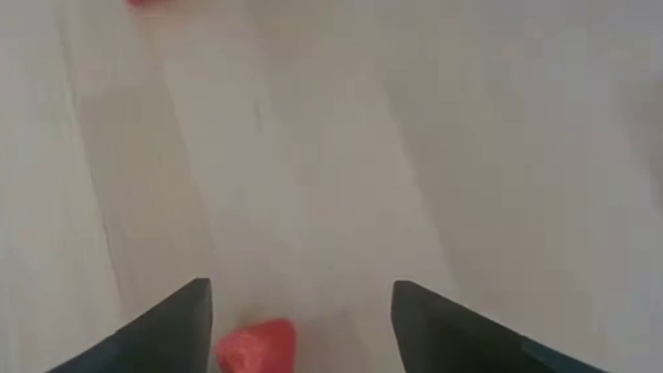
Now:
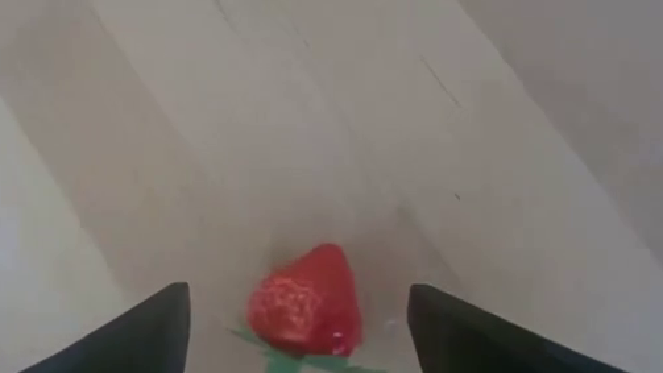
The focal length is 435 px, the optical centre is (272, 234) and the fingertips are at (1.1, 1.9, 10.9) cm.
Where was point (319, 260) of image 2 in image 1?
[276, 328]
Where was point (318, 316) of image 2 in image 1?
[264, 368]
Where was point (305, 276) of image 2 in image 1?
[264, 336]
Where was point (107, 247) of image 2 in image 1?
[120, 266]
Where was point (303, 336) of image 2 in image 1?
out of view
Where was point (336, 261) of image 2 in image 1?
[287, 333]
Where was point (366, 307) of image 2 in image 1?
[298, 372]
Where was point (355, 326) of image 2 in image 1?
out of view
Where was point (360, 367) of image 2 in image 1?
out of view
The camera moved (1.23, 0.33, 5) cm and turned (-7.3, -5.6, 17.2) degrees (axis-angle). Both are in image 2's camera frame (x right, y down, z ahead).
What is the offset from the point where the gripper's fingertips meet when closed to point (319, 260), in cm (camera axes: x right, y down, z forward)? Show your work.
Same point in image 1: (276, 328)
Lens distortion: small
Corrected for the turn = (276, 328) rotated by (7.3, 5.6, -17.2) degrees = (337, 261)
Parallax in x = 337 − 319 = 18 px
Pixels from centre = 337 − 272 = 65 px
Depth = (focal length × move right − pixels from centre × move ahead) ÷ parallax = (435 × 1.23 − 65 × 5) ÷ 18 = (535.05 − 325) ÷ 18 = 210.05 ÷ 18 = 11.7 cm
Right of the camera = (x − centre x) × depth ÷ focal length = (319 − 272) × 11.7 ÷ 435 = 1.3 cm
Down from the camera = (y − centre y) × depth ÷ focal length = (260 − 234) × 11.7 ÷ 435 = 0.7 cm
Offset = (right, down, depth) − fingertips = (1.3, 0.7, 11.7) − (1.1, 1.9, 10.9) = (0.2, -1.2, 0.8) cm
If I closed now, would that point be between the fingertips? maybe
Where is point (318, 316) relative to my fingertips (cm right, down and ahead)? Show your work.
Same point in image 1: (264, 368)
Lens distortion: small
Corrected for the turn = (264, 368) rotated by (7.3, 5.6, -17.2) degrees = (337, 301)
Parallax in x = 337 − 318 = 19 px
Pixels from centre = 337 − 272 = 65 px
Depth = (focal length × move right − pixels from centre × move ahead) ÷ parallax = (435 × 1.23 − 65 × 5) ÷ 19 = (535.05 − 325) ÷ 19 = 210.05 ÷ 19 = 11.1 cm
Right of the camera = (x − centre x) × depth ÷ focal length = (318 − 272) × 11.1 ÷ 435 = 1.2 cm
Down from the camera = (y − centre y) × depth ÷ focal length = (316 − 234) × 11.1 ÷ 435 = 2.1 cm
Offset = (right, down, depth) − fingertips = (1.2, 2.1, 11.1) − (1.1, 1.9, 10.9) = (0.1, 0.2, 0.2) cm
If I closed now, would that point be between the fingertips? yes
